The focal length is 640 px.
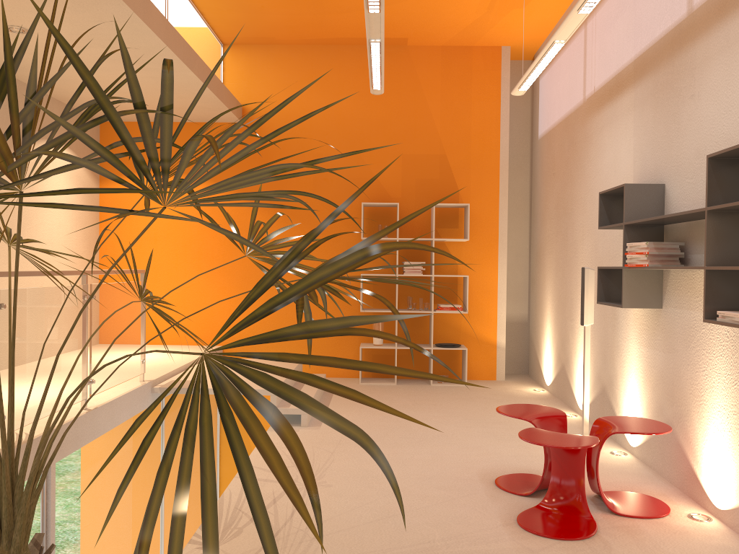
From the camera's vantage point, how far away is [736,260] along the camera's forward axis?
3.01 metres

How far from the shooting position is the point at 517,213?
7.87 m

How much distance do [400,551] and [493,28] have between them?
563cm

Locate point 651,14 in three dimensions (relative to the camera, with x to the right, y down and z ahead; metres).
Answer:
(1.89, -1.76, 4.28)

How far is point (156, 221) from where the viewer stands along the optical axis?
24.5 feet

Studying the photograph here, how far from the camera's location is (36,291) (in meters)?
3.50

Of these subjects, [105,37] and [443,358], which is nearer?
[105,37]

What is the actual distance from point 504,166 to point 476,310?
1.69m

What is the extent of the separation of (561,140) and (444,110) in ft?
5.05

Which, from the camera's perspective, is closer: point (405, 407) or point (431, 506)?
point (431, 506)

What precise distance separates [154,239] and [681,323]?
18.8ft

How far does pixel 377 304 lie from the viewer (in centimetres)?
742

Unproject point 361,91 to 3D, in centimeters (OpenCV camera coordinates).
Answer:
(-9, -214, 739)

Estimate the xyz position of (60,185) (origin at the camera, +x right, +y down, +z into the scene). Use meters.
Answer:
(-3.17, -0.95, 6.58)

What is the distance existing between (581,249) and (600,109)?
4.01 feet

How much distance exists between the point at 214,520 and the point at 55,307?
10.2 ft

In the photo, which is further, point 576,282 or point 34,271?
point 576,282

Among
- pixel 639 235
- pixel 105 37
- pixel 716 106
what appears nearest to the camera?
pixel 716 106

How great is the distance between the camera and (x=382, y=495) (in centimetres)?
362

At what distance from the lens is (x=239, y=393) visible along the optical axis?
1215 millimetres

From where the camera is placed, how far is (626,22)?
4.72m

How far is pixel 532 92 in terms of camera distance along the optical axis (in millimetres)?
7837

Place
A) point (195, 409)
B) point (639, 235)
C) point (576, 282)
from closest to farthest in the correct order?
point (195, 409) → point (639, 235) → point (576, 282)
